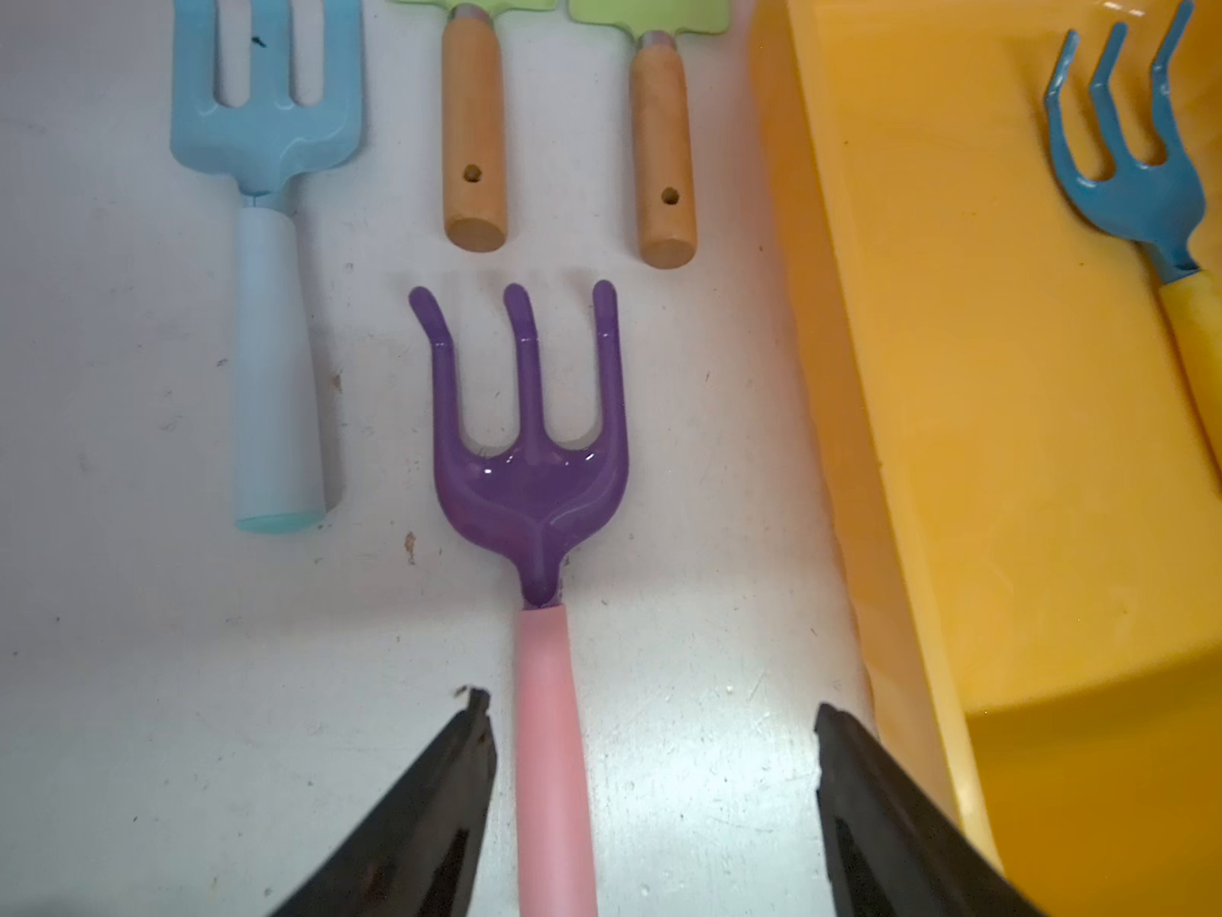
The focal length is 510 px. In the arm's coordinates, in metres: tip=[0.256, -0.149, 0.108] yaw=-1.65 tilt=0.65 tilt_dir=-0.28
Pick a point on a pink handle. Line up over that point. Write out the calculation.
Pink handle: at (552, 804)
Spot straight below the gripper: (607, 642)
Gap right in the image ≈ -0.019 m
Gap up in the image ≈ -0.047 m
Image right, in the arm's axes = (cos(yaw), sin(yaw)) = (cos(-1.65), sin(-1.65)) = (-0.079, -0.997)
Image up, in the arm's axes = (-sin(yaw), cos(yaw)) = (0.997, -0.079)
Move = gap right × image right + gap up × image up = -0.019 × (-0.079, -0.997) + (-0.047) × (0.997, -0.079) = (-0.045, 0.023) m
New position = tip + move = (0.256, -0.149) + (-0.045, 0.023) = (0.211, -0.126) m
Length of the move = √((-0.045)² + 0.023²) = 0.051 m
Lined up before moving (within 0.02 m)? 0.051 ≥ 0.02, so no
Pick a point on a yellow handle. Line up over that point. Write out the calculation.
Yellow handle: at (1194, 310)
Spot straight below the gripper: (607, 642)
Gap right in the image ≈ 0.260 m
Gap up in the image ≈ 0.130 m
Image right, in the arm's axes = (cos(yaw), sin(yaw)) = (cos(-1.65), sin(-1.65)) = (-0.079, -0.997)
Image up, in the arm's axes = (-sin(yaw), cos(yaw)) = (0.997, -0.079)
Move = gap right × image right + gap up × image up = 0.260 × (-0.079, -0.997) + 0.130 × (0.997, -0.079) = (0.109, -0.269) m
New position = tip + move = (0.256, -0.149) + (0.109, -0.269) = (0.365, -0.418) m
Length of the move = √(0.109² + (-0.269)²) = 0.290 m
Lined up before moving (within 0.02 m)? 0.290 ≥ 0.02, so no
